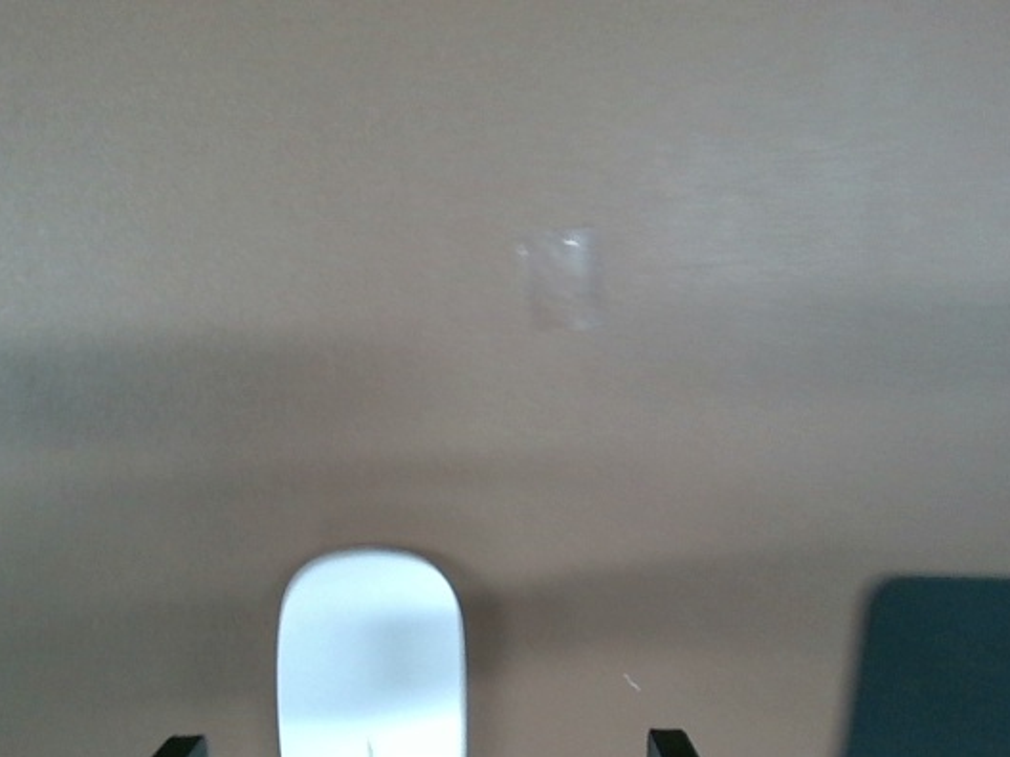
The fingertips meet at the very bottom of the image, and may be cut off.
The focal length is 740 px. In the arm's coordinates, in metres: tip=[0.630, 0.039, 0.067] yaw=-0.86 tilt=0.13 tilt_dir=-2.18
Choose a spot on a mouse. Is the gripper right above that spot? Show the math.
Mouse: at (373, 708)
Going straight down, the gripper lands at: (438, 609)
Error right in the picture ≈ -0.023 m
Error up in the picture ≈ -0.034 m
Picture right, in the arm's axes = (cos(yaw), sin(yaw)) = (cos(-0.86), sin(-0.86)) = (0.652, -0.758)
Picture up, in the arm's axes = (-sin(yaw), cos(yaw)) = (0.758, 0.652)
Move = error right × picture right + error up × picture up = -0.023 × (0.652, -0.758) + (-0.034) × (0.758, 0.652) = (-0.041, -0.005) m
New position = tip + move = (0.630, 0.039) + (-0.041, -0.005) = (0.589, 0.034) m
Distance to move = √((-0.041)² + (-0.005)²) = 0.041 m
Lined up (within 0.02 m)? 0.041 ≥ 0.02, so no
